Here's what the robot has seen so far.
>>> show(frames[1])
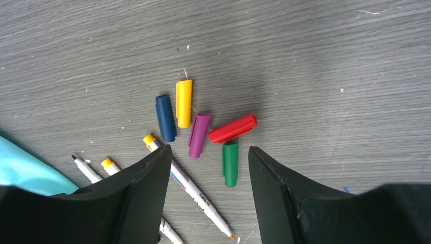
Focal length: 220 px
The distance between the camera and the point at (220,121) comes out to 19.3 centimeters.
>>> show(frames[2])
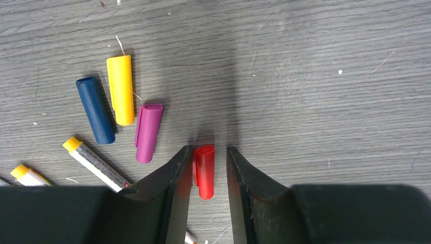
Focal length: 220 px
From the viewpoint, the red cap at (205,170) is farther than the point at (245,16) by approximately 3.3 centimeters.
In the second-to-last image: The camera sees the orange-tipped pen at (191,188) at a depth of 20.9 centimeters.
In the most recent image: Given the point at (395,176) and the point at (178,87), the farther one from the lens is the point at (395,176).
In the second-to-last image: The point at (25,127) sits 24.7 centimeters from the camera.
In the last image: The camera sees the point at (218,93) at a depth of 13.2 centimeters.
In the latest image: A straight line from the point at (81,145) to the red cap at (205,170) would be 8.5 centimeters long.
